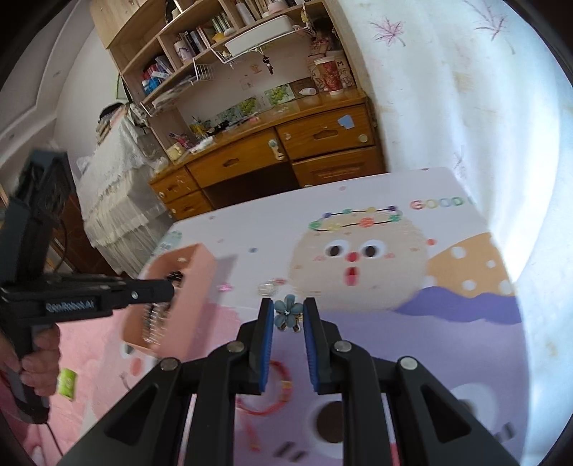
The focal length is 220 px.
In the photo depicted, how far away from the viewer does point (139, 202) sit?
1.100 m

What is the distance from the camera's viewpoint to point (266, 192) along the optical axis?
1.134m

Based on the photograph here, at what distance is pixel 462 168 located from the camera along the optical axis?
0.759ft

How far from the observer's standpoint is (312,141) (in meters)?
0.729

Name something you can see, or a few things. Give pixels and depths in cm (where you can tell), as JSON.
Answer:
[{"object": "blue flower", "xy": [287, 312], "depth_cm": 12.8}, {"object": "wooden desk", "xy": [272, 158], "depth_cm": 81.7}, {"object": "white lace cloth", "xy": [115, 186]}, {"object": "pink box", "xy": [193, 287], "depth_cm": 28.5}, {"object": "pale curtain", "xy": [466, 108]}]

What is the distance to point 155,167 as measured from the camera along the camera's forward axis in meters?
1.038

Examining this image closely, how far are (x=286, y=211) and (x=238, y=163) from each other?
61.0cm

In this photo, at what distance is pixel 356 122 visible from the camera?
0.632 m

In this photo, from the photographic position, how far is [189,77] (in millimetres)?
786

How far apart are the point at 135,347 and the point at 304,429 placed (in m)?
0.252

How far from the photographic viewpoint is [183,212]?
117.8cm

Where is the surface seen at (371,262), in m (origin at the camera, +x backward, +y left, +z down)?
(-0.235, -0.095, 0.018)

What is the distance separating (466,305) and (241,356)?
20.6 cm

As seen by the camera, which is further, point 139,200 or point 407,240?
point 139,200

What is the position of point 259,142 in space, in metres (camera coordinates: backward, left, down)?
(-0.774, 0.109, -0.404)

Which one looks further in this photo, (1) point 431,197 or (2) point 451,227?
(1) point 431,197

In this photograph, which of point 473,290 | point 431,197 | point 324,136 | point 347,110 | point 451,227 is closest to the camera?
point 473,290

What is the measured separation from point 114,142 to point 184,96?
1.912 feet
